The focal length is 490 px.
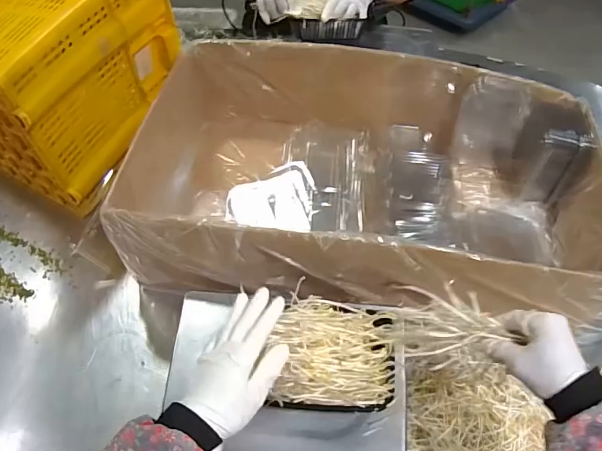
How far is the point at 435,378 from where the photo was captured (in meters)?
0.654

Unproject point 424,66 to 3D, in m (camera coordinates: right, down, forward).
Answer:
(0.220, -0.296, 0.837)

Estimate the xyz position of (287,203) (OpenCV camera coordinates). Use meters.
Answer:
(-0.022, -0.037, 0.810)

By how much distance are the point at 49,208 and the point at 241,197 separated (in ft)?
1.318

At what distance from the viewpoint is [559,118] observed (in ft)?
2.518

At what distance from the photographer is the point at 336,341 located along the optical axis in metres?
0.511

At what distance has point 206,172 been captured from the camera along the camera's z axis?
0.902 meters

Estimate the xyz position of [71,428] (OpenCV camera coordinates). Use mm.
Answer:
(-351, 292, 623)

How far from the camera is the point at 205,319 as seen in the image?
0.611 metres

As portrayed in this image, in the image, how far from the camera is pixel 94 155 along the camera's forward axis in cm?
78.3

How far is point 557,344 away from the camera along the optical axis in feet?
1.263

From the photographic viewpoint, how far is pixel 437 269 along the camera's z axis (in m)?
0.574

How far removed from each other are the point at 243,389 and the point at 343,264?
8.54 inches

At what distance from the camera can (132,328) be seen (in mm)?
719
